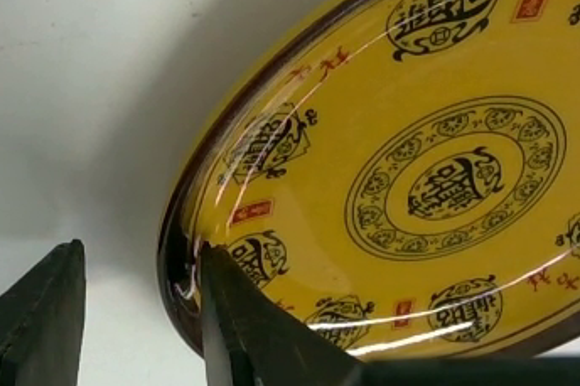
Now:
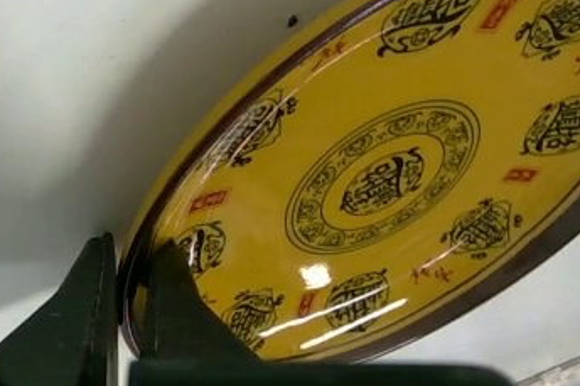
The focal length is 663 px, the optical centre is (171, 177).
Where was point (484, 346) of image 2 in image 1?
out of view
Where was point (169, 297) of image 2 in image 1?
on the gripper
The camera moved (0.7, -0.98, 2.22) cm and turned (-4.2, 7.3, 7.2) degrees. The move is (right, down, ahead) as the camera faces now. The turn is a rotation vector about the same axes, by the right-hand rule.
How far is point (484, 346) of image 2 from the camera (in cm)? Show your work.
In image 1: out of view, so can't triangulate
Estimated depth ~ 29.6 cm
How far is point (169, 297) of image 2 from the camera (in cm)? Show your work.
In image 1: it moves with the camera, so can't triangulate
Estimated depth ~ 10.9 cm
